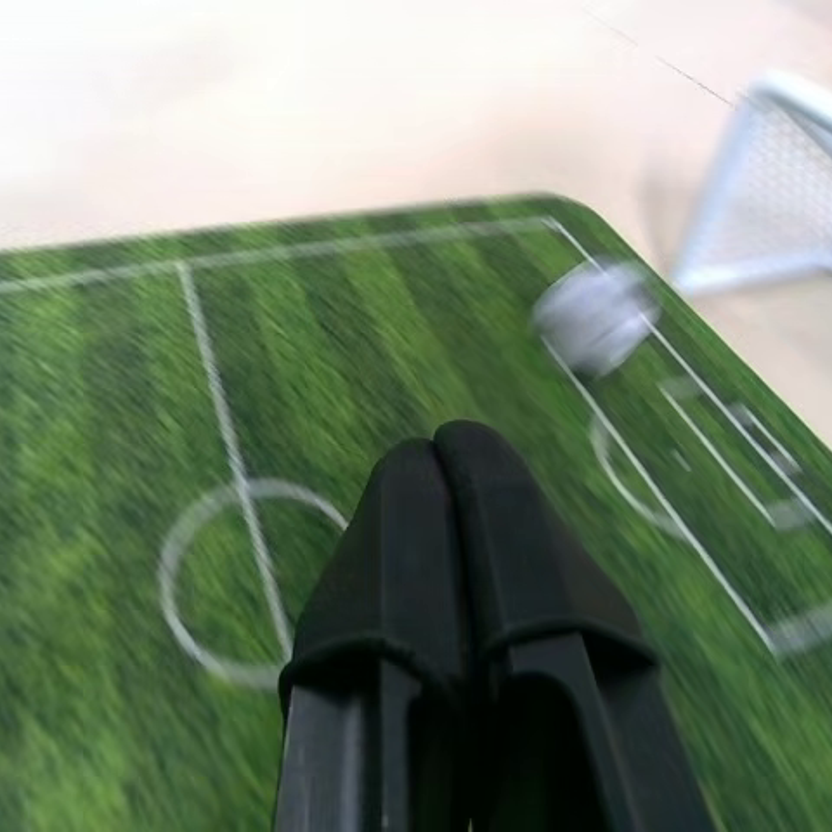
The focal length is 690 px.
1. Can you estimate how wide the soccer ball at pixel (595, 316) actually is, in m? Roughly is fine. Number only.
0.03
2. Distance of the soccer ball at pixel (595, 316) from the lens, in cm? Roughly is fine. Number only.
16
